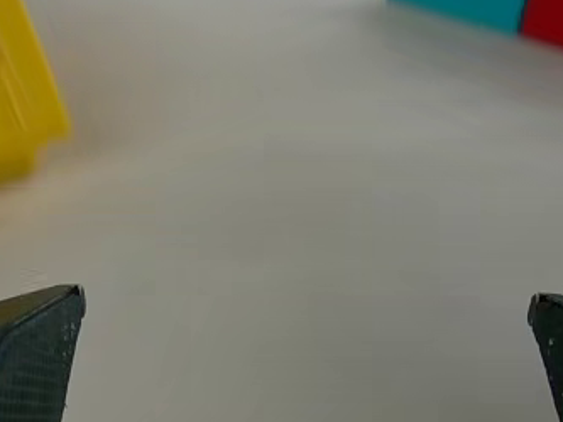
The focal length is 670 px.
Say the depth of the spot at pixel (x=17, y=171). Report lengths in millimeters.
240

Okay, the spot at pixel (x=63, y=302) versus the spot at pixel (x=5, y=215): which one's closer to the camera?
spot at pixel (x=63, y=302)

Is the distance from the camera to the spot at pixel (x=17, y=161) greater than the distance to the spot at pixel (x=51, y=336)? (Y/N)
Y

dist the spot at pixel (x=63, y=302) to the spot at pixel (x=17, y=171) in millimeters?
161

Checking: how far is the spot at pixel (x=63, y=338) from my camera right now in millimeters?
90

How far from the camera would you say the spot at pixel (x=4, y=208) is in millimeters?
241

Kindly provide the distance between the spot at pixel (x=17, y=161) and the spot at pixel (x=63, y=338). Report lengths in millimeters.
157

